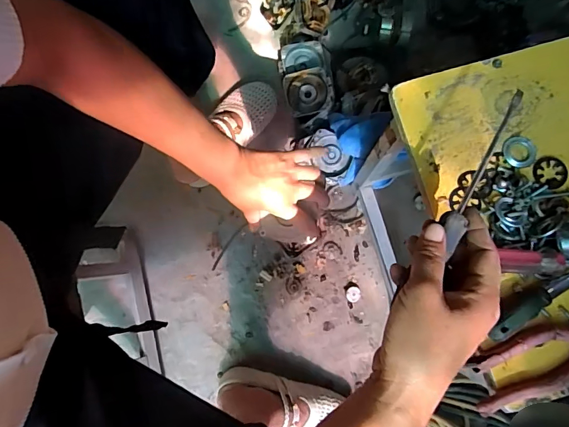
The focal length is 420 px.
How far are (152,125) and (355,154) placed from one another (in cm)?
40.7

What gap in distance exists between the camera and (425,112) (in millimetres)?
428

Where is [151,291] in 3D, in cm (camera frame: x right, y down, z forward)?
(-25.5, 15.0, 81.8)

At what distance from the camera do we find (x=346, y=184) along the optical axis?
82.7 cm

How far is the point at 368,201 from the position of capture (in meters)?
0.768

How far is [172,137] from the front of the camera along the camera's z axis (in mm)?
426

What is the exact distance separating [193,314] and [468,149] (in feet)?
1.927

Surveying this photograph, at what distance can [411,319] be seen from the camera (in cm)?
27.0

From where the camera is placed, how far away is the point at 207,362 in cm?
80.6

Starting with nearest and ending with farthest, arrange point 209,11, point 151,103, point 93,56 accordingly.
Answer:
point 93,56
point 151,103
point 209,11

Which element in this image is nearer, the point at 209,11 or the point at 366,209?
the point at 366,209

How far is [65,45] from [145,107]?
0.278ft

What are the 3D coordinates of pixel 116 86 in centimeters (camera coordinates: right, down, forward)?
(-14.5, -11.0, 36.8)

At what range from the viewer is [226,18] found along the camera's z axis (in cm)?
92.6

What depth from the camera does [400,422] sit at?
25.6 centimetres

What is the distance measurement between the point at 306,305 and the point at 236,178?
1.354 ft

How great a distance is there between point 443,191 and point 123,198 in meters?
0.628

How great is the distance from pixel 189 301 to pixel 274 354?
0.189 m

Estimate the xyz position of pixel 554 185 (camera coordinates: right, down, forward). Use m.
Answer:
(0.268, -0.027, 0.413)

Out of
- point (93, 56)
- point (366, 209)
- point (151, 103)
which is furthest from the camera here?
point (366, 209)

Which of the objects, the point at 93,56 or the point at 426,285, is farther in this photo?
the point at 93,56

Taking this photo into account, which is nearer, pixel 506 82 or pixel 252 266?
pixel 506 82

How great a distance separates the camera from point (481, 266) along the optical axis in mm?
302
